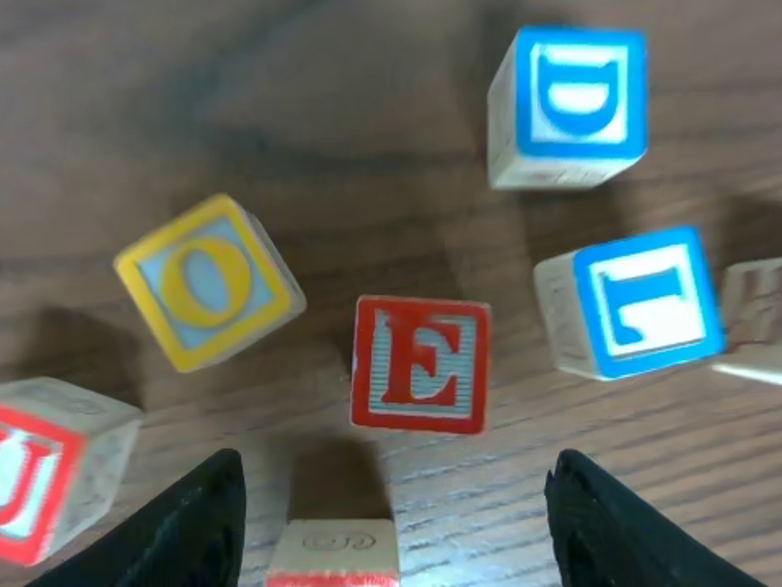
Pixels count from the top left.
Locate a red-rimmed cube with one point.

(333, 555)

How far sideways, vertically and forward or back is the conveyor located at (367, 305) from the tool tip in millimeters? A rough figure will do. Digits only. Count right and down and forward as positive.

Not in the image.

